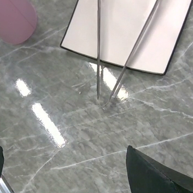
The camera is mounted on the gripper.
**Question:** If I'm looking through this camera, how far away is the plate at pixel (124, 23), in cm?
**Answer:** around 42.2 centimeters

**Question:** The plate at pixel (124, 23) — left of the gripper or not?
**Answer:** no

